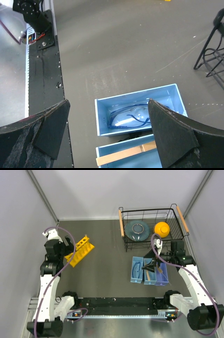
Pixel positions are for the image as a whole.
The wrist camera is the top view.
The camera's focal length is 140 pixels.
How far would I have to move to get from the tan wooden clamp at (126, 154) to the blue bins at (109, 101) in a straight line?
About 112 mm.
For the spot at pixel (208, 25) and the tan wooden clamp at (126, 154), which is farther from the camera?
The spot at pixel (208, 25).
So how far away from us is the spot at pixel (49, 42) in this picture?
About 487 mm.
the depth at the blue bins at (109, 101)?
About 306 mm.
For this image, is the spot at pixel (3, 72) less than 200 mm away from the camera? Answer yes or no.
No.
